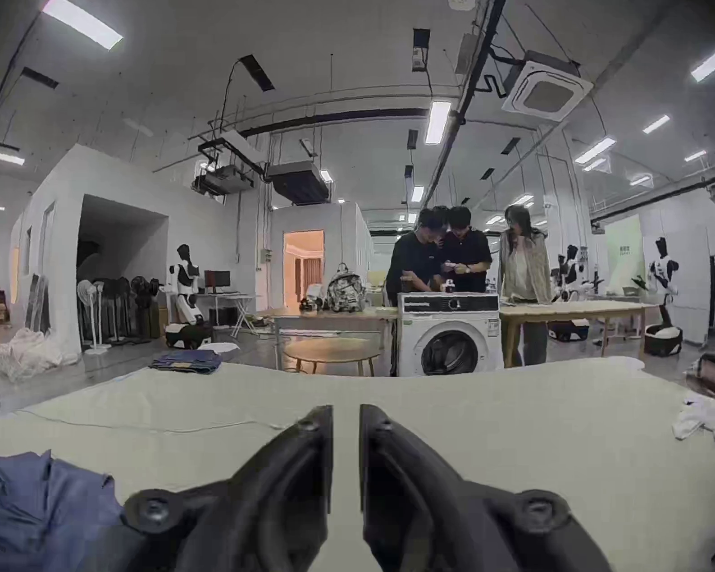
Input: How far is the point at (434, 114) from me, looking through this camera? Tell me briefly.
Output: 3.20 meters.
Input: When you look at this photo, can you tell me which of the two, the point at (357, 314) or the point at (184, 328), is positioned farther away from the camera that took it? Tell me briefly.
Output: That would be the point at (184, 328).
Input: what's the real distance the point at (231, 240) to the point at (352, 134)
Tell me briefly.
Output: Estimated: 4.43 meters.
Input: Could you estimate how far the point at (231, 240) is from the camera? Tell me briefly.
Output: Estimated at 5.97 meters.
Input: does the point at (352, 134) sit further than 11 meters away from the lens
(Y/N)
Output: N.
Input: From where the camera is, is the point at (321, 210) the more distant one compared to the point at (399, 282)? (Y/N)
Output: Y.
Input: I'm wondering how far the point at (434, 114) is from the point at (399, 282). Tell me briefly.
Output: About 2.91 meters.
